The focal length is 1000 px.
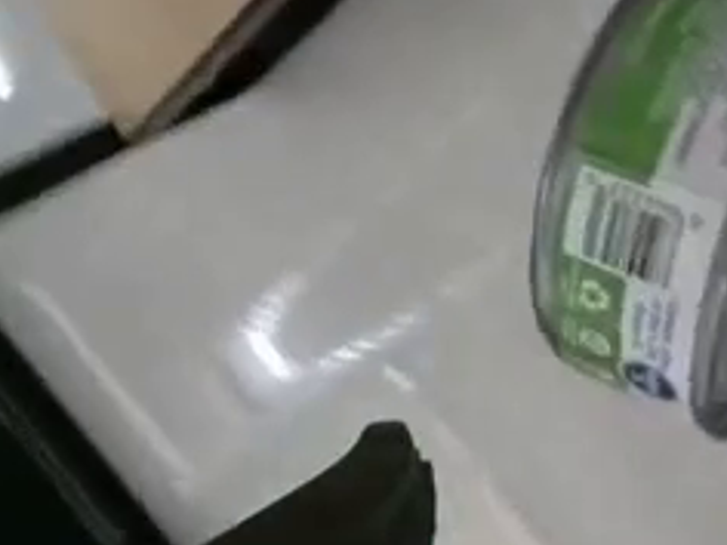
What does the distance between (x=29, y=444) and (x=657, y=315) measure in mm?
414

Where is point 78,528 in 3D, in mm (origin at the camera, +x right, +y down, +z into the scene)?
(-132, 123, 515)

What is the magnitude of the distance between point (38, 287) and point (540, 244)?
34.0 centimetres

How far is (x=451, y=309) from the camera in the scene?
0.32 m

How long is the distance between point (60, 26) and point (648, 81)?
18.8 centimetres

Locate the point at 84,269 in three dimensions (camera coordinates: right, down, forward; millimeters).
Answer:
(-108, -1, 437)

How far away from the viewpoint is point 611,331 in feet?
0.55

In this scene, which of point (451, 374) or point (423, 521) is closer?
point (423, 521)

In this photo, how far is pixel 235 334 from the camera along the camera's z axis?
0.39m

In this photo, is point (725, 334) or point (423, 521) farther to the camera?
point (725, 334)

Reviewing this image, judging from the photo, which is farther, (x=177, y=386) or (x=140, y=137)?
(x=177, y=386)

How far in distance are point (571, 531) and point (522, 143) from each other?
5.45 inches

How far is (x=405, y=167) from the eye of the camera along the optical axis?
0.990ft

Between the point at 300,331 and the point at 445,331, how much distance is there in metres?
0.07

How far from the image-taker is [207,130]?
349 millimetres

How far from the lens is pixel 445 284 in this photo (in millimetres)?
312

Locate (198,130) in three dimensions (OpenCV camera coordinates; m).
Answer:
(-0.052, -0.047, 0.352)

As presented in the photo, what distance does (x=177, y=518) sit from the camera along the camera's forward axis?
0.49 meters

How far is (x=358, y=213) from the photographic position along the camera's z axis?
323 mm

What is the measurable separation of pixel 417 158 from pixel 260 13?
0.221 ft

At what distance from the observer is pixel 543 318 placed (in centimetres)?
17.7

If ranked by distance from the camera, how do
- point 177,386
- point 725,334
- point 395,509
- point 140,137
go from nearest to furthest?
point 395,509 → point 725,334 → point 140,137 → point 177,386

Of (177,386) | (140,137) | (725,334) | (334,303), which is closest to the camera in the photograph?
(725,334)
